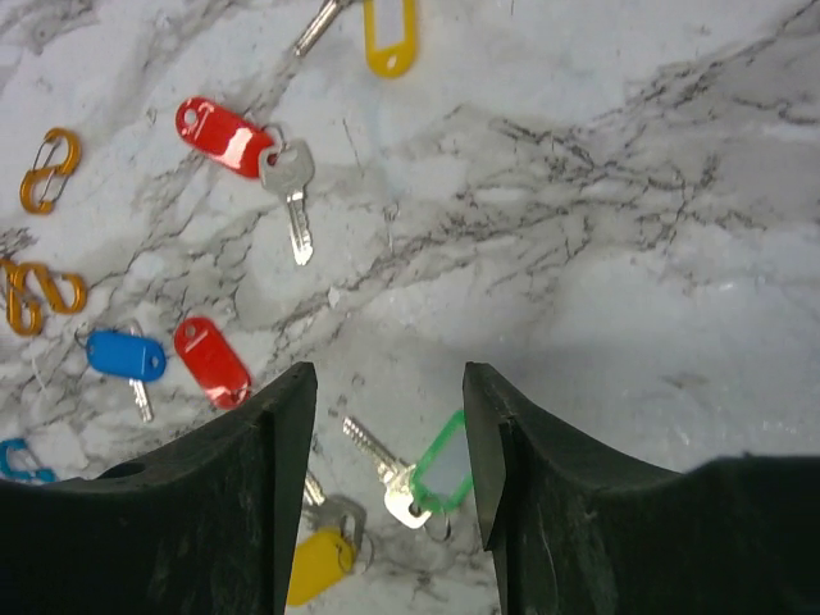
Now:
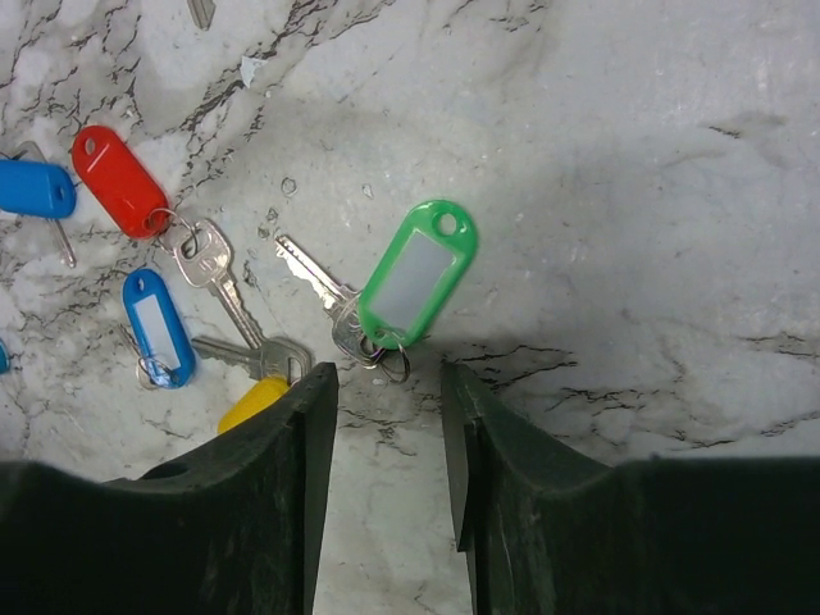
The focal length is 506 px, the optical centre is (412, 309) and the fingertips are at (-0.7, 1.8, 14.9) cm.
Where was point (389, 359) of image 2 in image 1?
[432, 522]
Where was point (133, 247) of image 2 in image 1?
[212, 411]
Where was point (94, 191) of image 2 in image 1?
[189, 367]
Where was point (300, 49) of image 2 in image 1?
[377, 289]
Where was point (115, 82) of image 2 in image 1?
[220, 287]
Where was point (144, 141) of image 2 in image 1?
[237, 332]
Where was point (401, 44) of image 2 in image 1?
[455, 297]
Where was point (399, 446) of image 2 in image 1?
[433, 592]
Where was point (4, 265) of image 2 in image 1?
[79, 413]
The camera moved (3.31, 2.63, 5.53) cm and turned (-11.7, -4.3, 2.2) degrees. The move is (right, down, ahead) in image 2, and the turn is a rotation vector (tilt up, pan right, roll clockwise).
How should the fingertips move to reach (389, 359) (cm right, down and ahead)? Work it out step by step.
Match in image 1: (432, 522)
Lens distortion: small
With the camera's turn undone = (432, 522) rotated by (11.7, 4.3, -2.2) degrees = (474, 408)
Shift in x = 474 - 389 = 85 px
Pixels from centre = 474 - 412 = 62 px
Depth = (focal length · move right - pixels from centre · move ahead) / shift = (506 · 3.31 - 62 · 5.53) / 85 = (1674.86 - 342.86) / 85 = 1332 / 85 = 15.7 cm
Right of the camera = (x - centre x) · depth / focal length = (389 - 412) · 15.7 / 506 = -0.7 cm
Down from the camera = (y - centre y) · depth / focal length = (359 - 309) · 15.7 / 506 = 1.6 cm
Offset = (right, down, depth) - fingertips = (-0.7, 1.6, 15.7) - (-0.7, 1.8, 14.9) = (0.0, -0.2, 0.8) cm
Would the fingertips close on that exact spot? maybe
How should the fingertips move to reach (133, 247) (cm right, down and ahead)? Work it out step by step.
Match in image 1: (212, 411)
Lens distortion: small
With the camera's turn undone = (212, 411) rotated by (11.7, 4.3, -2.2) degrees = (260, 312)
Shift in x = 260 - 133 = 127 px
Pixels from centre = 260 - 412 = -152 px
Depth = (focal length · move right - pixels from centre · move ahead) / shift = (506 · 3.31 - (-152) · 5.53) / 127 = (1674.86 - (-840.56)) / 127 = 2515.42 / 127 = 19.8 cm
Right of the camera = (x - centre x) · depth / focal length = (133 - 412) · 19.8 / 506 = -10.9 cm
Down from the camera = (y - centre y) · depth / focal length = (247 - 309) · 19.8 / 506 = -2.4 cm
Offset = (right, down, depth) - fingertips = (-10.9, -2.4, 19.8) - (-0.7, 1.8, 14.9) = (-10.2, -4.2, 4.9) cm
Would the fingertips close on that exact spot? no
